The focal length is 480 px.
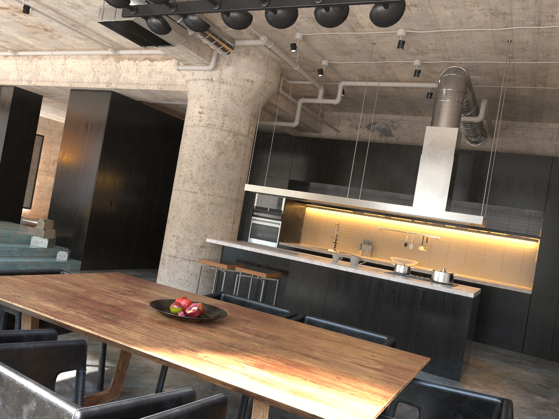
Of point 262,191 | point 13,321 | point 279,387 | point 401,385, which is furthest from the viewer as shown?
point 262,191

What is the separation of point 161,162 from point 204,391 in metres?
6.33

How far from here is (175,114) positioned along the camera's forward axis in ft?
33.0

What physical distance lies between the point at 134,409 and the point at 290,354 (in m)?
0.89

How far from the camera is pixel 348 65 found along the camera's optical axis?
7.14 meters

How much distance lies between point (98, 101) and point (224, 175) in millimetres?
2882

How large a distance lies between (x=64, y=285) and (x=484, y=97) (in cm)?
681

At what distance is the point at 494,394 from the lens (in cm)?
490

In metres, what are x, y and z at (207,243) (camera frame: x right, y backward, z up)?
(-1.02, -6.87, -0.48)

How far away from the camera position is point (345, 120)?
1001 cm

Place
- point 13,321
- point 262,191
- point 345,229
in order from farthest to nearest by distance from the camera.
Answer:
point 345,229, point 262,191, point 13,321

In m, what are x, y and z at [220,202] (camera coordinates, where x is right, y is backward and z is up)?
(-0.84, -6.91, 0.11)

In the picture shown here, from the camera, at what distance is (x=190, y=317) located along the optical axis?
8.21 feet

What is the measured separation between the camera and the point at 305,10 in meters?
5.54

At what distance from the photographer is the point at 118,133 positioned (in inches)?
325

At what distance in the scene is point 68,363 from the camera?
210 cm

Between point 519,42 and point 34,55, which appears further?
point 34,55

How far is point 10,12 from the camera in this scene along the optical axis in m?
6.95

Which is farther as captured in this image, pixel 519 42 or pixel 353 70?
pixel 353 70

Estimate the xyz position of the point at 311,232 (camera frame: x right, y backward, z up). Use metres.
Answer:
(0.67, -10.11, -0.48)

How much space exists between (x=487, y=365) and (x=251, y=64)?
5049 millimetres

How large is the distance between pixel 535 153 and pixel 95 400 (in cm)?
802
